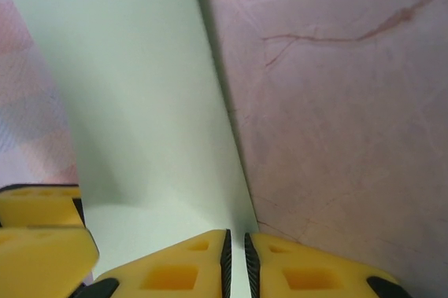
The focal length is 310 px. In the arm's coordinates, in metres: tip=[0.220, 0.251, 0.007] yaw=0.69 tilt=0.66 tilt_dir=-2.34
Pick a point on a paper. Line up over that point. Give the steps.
Paper: at (108, 5)
Going straight down, the gripper lands at: (241, 245)
Offset right in the image ≈ -0.047 m
Offset up in the image ≈ 0.064 m
Image right, in the arm's axes = (cos(yaw), sin(yaw)) = (cos(0.69), sin(0.69)) = (0.771, 0.637)
Image up, in the arm's axes = (-sin(yaw), cos(yaw)) = (-0.637, 0.771)
Move = offset right * image right + offset up * image up = -0.047 * (0.771, 0.637) + 0.064 * (-0.637, 0.771) = (-0.077, 0.019) m
New position = tip + move = (0.220, 0.251) + (-0.077, 0.019) = (0.143, 0.270) m
Length of the move = sqrt((-0.077)^2 + 0.019^2) = 0.079 m
Lined up already (within 0.02 m)? 0.079 >= 0.02, so no
